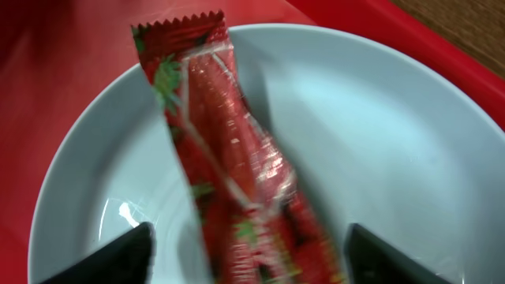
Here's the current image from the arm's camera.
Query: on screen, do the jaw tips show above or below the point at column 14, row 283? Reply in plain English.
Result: In the shot, the jaw tips are above the point at column 14, row 283.
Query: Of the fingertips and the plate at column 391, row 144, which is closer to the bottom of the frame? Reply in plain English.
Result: The fingertips are closer to the bottom edge than the plate at column 391, row 144.
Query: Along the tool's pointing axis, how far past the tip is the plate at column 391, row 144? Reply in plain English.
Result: The along-axis distance from the fingertips to the plate at column 391, row 144 works out to 1.3 cm.
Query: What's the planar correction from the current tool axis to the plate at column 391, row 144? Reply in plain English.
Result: The alignment correction needed for the plate at column 391, row 144 in the gripper frame is 5.2 cm right and 3.1 cm up.
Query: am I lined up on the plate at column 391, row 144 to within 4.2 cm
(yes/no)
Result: No.
